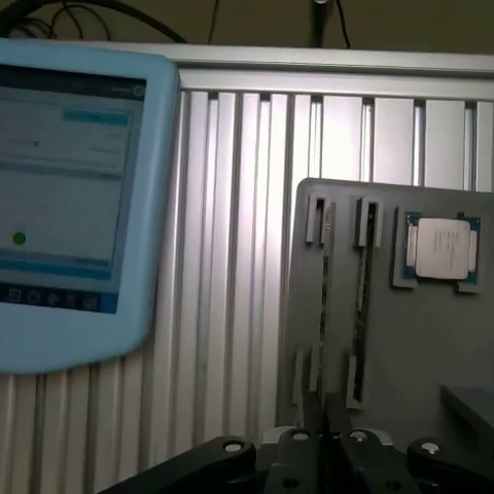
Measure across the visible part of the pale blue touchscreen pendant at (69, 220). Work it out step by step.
Real size ≈ 21.9 cm
Endpoints: (69, 46), (69, 366)
Size in the image = 366 - 46 = 320 px
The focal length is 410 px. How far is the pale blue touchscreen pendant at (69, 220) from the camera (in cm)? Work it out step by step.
Depth = focal length * real size / size in the image = 410 * 21.9 / 320 = 28.1 cm
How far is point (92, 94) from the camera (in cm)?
27.9
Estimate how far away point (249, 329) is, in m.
0.304
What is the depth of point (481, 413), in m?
0.238
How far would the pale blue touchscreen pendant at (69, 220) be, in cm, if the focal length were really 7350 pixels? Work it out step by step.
Depth = focal length * real size / size in the image = 7350 * 21.9 / 320 = 503.0 cm
